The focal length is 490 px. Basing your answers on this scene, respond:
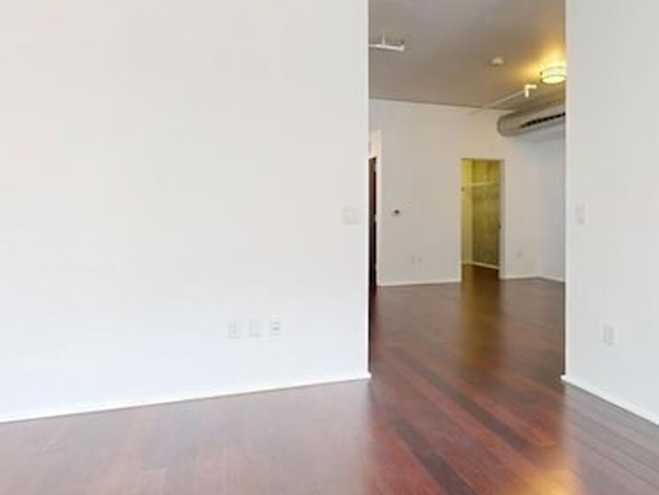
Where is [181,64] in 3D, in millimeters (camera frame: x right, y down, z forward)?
(-877, -1085, 2963)

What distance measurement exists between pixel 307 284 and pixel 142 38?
177 cm

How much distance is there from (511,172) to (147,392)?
686cm

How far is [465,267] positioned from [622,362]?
698 cm

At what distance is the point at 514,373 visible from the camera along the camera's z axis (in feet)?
11.0

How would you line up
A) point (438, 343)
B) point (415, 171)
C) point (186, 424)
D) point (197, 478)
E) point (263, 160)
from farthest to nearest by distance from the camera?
1. point (415, 171)
2. point (438, 343)
3. point (263, 160)
4. point (186, 424)
5. point (197, 478)

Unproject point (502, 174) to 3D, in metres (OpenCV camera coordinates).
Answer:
(2.86, -1.20, 8.08)

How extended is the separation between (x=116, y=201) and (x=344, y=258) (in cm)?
144

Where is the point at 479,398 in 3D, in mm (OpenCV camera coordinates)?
(889, 892, 2893)

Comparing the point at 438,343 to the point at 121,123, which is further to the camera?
the point at 438,343

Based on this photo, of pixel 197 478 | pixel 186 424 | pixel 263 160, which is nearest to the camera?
pixel 197 478

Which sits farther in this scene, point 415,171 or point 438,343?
point 415,171

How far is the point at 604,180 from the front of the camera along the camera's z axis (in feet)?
9.45

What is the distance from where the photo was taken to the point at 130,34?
9.43 feet

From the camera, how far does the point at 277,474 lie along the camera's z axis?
2.08 meters

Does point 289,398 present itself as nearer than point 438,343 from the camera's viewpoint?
Yes

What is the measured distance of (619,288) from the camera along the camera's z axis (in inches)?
110

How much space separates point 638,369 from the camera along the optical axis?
8.73ft

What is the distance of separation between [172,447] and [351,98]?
2.32m

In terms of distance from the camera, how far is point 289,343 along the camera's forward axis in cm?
320

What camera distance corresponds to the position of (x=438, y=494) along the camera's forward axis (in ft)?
6.23

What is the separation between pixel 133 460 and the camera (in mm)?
2246

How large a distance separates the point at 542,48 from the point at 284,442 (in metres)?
4.78
